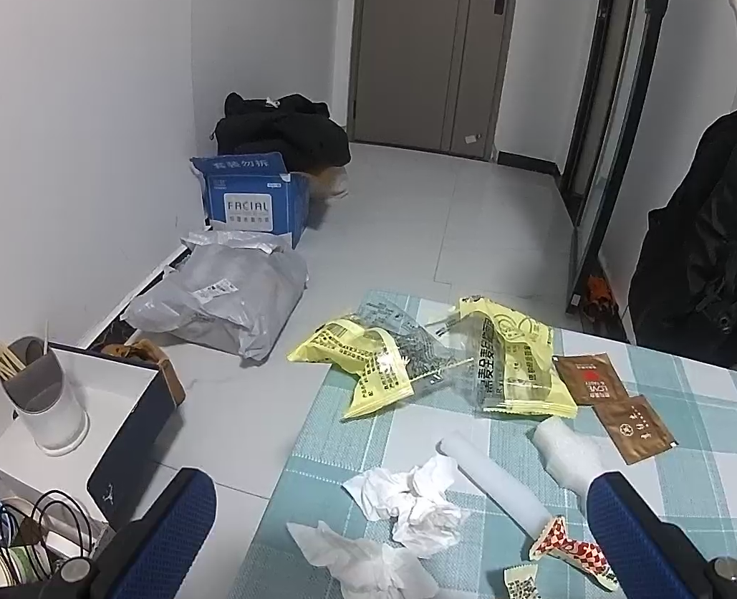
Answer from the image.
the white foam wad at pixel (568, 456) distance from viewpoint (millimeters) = 260
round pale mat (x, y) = Can't see any round pale mat
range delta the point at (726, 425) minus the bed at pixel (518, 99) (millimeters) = Not in frame
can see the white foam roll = Yes
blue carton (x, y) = (256, 198)
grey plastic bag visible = Yes
